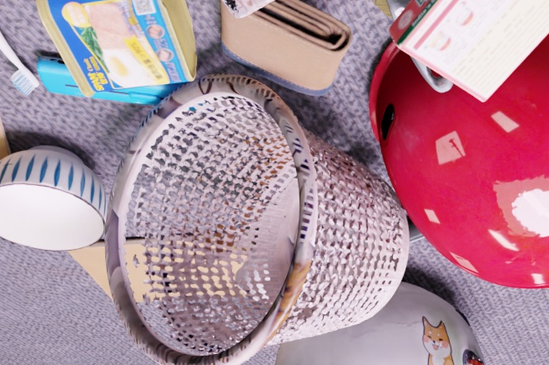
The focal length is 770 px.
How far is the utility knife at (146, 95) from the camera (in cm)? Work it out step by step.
Edges: (37, 59), (176, 89)
Physical size across the line of sight ≈ 11.7 cm
Apparent size = √((176 - 37)² + (89 - 59)²) = 142 px
Distance = focal length · physical size / apparent size = 770 · 11.7 / 142 = 63.4 cm
